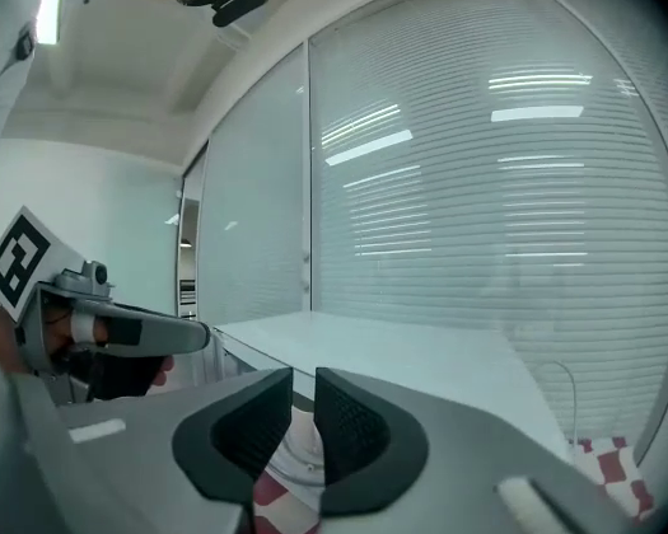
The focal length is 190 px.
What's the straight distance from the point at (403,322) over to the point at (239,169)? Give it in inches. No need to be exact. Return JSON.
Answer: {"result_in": 43}
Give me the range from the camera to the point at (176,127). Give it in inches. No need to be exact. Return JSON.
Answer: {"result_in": 71}
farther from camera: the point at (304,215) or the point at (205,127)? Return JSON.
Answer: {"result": "point at (205,127)"}
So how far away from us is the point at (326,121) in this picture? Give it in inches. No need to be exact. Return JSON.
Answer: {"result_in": 24}
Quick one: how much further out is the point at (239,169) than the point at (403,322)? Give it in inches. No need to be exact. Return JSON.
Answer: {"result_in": 19}
